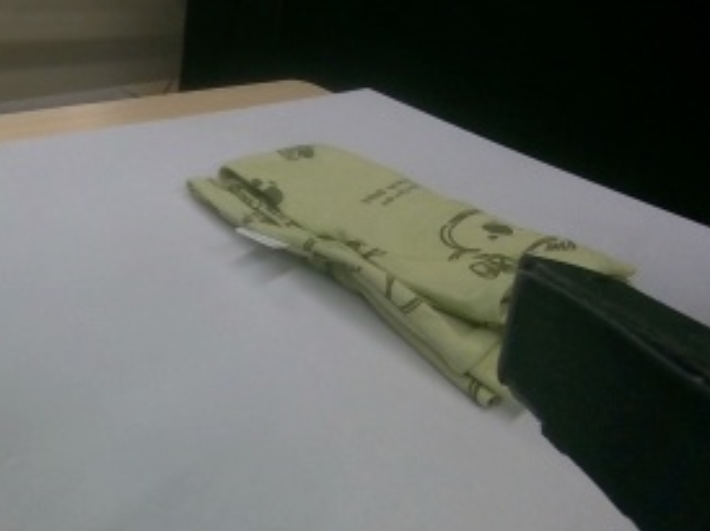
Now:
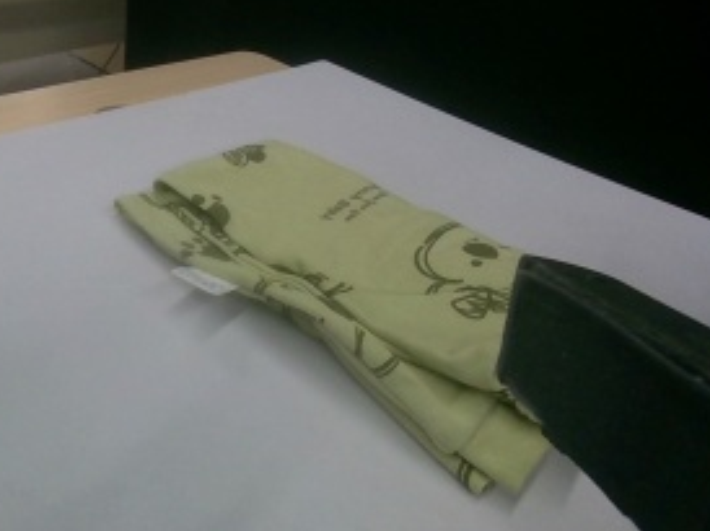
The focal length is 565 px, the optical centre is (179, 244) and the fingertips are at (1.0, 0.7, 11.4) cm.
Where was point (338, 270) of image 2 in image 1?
[373, 239]
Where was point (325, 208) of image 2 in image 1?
[364, 194]
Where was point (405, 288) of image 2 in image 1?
[430, 255]
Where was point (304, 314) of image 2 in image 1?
[344, 267]
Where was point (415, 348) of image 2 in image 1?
[437, 295]
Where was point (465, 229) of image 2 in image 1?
[485, 214]
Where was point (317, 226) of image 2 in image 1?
[357, 207]
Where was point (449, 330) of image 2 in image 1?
[466, 284]
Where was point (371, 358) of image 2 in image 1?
[399, 298]
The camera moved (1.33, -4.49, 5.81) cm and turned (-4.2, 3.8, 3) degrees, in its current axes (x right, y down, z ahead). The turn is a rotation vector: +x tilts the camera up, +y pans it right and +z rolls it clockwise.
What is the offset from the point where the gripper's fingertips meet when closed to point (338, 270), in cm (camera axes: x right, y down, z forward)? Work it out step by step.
In image 1: (373, 239)
Lens distortion: small
With the camera's turn undone = (373, 239) rotated by (4.2, -3.8, -3) degrees = (331, 189)
Shift in y = 189 - 270 = -81 px
Pixels from centre = 189 - 244 = -55 px
Depth = (focal length * move down - pixels from centre * move ahead) / shift = (565 * (-4.49) - (-55) * 5.81) / (-81) = (-2536.85 - (-319.55)) / (-81) = -2217.3 / (-81) = 27.4 cm
Right of the camera = (x - centre x) * depth / focal length = (338 - 179) * 27.4 / 565 = 7.7 cm
Down from the camera = (y - centre y) * depth / focal length = (270 - 244) * 27.4 / 565 = 1.3 cm
Offset = (right, down, depth) - fingertips = (7.7, 1.3, 27.4) - (1.0, 0.7, 11.4) = (6.7, 0.6, 16.0) cm
Between the fingers? no
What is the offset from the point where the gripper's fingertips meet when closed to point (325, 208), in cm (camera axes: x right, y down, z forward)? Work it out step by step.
In image 1: (364, 194)
Lens distortion: small
With the camera's turn undone = (364, 194) rotated by (4.2, -3.8, -3) degrees = (321, 145)
Shift in y = 145 - 208 = -63 px
Pixels from centre = 145 - 244 = -99 px
Depth = (focal length * move down - pixels from centre * move ahead) / shift = (565 * (-4.49) - (-99) * 5.81) / (-63) = (-2536.85 - (-575.19)) / (-63) = -1961.66 / (-63) = 31.1 cm
Right of the camera = (x - centre x) * depth / focal length = (325 - 179) * 31.1 / 565 = 8.0 cm
Down from the camera = (y - centre y) * depth / focal length = (208 - 244) * 31.1 / 565 = -2.0 cm
Offset = (right, down, depth) - fingertips = (8.0, -2.0, 31.1) - (1.0, 0.7, 11.4) = (7.0, -2.7, 19.7) cm
Between the fingers? no
